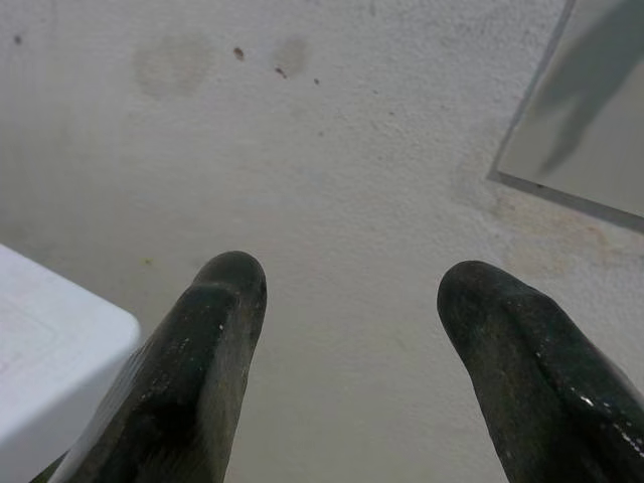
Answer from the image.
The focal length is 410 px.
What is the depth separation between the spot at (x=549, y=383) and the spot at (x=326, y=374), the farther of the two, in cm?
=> Roughly 32.3 centimeters farther from the camera.
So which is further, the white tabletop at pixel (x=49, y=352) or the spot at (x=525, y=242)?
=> That would be the spot at (x=525, y=242).
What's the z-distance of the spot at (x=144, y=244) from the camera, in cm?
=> I'd say 42.7 centimeters.
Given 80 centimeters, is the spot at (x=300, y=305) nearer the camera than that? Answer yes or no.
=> yes
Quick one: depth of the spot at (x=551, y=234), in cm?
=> The camera is 25.2 centimeters from the spot at (x=551, y=234).
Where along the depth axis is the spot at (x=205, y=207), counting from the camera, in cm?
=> Depth: 37.0 centimeters.
